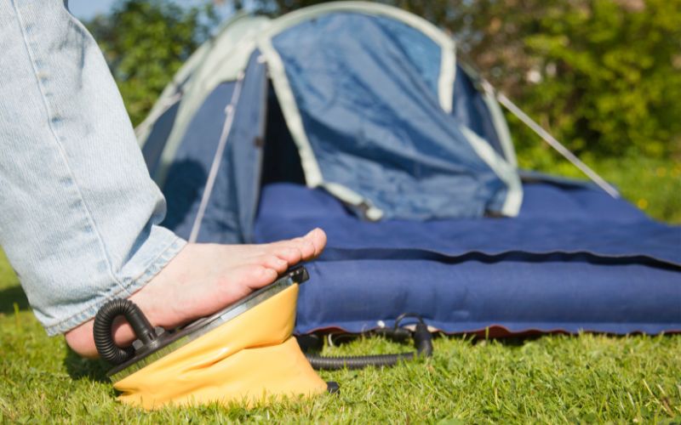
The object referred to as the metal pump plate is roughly 20.0 cm long.
